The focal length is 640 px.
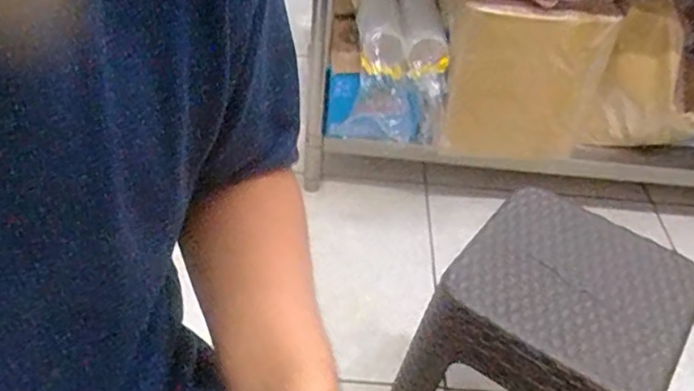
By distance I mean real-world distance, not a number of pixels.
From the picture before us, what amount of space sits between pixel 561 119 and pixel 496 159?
20.7cm

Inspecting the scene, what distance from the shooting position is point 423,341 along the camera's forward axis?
809 mm

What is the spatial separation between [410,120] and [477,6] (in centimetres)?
26.8

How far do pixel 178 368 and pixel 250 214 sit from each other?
0.111 meters

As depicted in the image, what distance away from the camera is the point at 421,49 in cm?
136.8

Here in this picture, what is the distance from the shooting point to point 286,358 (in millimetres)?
345

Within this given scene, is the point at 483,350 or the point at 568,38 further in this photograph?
the point at 568,38

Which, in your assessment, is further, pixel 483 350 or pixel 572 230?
pixel 572 230

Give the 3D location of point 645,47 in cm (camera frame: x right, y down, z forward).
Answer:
(65.9, -32.7, 142.1)

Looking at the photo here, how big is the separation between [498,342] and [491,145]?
85.7 cm

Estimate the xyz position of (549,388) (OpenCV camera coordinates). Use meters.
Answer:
(0.228, 0.217, 0.726)

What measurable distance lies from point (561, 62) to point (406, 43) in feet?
1.070

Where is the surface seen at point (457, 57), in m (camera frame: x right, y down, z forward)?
(0.239, -0.299, 1.386)

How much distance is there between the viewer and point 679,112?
143.4 cm

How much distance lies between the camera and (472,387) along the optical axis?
48.32 inches

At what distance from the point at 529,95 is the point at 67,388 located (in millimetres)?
1219

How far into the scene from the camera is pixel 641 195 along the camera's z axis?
175.2 centimetres

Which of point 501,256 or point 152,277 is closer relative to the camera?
point 152,277

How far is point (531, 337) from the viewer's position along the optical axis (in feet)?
2.401

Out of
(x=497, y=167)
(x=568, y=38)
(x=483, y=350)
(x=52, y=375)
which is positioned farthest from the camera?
(x=497, y=167)

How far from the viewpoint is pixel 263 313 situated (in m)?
0.365

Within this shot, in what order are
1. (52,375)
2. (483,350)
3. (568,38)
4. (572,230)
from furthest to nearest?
(568,38), (572,230), (483,350), (52,375)

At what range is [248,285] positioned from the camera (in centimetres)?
37.7
